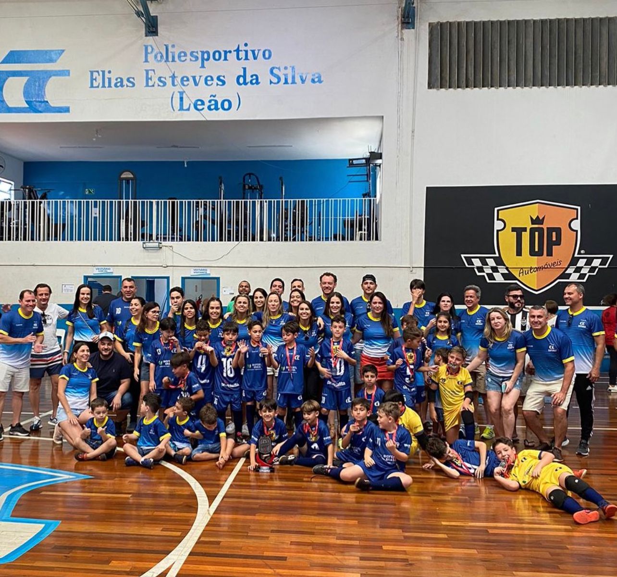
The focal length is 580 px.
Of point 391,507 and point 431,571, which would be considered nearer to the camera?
point 431,571

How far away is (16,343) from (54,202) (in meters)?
9.94

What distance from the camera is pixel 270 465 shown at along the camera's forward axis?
19.1 feet

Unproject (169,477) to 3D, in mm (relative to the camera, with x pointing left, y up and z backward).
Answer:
(1320, -1795, -5527)

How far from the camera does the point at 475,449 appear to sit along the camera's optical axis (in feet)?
18.7

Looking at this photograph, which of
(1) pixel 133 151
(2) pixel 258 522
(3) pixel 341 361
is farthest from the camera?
(1) pixel 133 151

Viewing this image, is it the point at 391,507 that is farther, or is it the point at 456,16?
the point at 456,16

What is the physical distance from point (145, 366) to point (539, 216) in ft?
28.0

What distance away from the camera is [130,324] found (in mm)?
7594

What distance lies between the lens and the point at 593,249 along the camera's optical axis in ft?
38.5

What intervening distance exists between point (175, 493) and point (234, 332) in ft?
6.75

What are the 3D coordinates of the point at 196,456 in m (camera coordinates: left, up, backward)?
(1.16, -1.74, -6.02)

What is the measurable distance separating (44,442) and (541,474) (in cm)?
536

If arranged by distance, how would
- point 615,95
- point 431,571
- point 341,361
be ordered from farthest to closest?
point 615,95 → point 341,361 → point 431,571

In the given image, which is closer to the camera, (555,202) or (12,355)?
(12,355)

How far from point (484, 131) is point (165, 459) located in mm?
9117

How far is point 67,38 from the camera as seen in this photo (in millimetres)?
12398

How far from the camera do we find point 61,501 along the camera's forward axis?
190 inches

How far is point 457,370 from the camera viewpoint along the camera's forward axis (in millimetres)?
6207

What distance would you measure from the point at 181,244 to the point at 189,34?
4404 millimetres

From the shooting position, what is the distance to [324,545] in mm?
4004

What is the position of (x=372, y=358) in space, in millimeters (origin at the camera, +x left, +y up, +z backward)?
(-756, -830, -6891)

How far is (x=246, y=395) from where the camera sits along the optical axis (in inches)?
263
